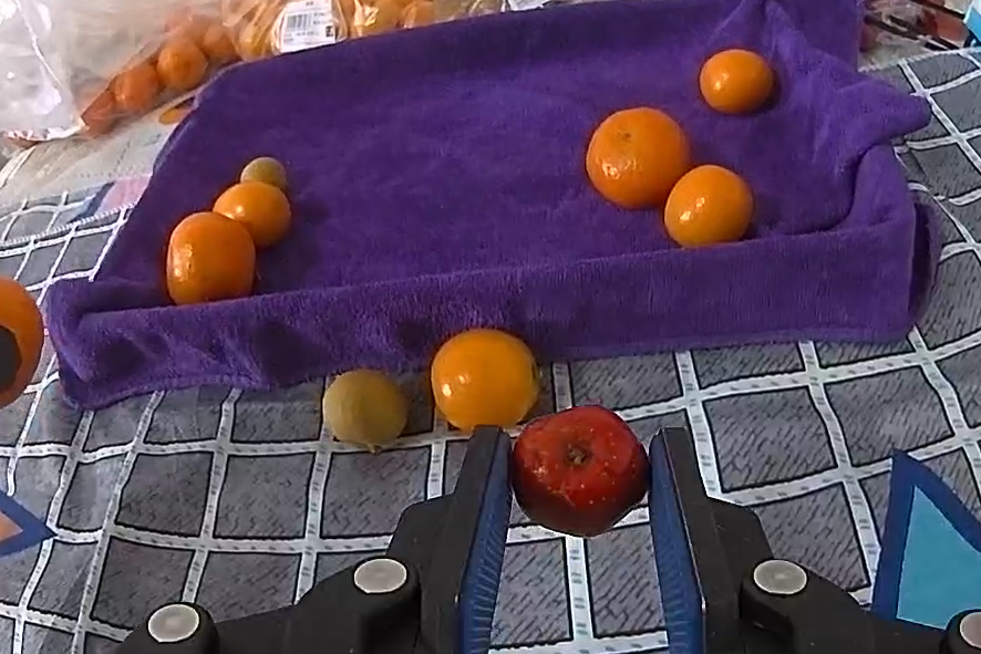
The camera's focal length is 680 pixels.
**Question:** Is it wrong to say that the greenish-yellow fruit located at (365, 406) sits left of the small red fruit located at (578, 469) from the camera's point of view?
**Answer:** no

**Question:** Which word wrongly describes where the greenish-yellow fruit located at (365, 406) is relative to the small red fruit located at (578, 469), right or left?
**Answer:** right

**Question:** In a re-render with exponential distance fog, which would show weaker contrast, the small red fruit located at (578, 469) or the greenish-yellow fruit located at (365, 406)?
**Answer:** the greenish-yellow fruit

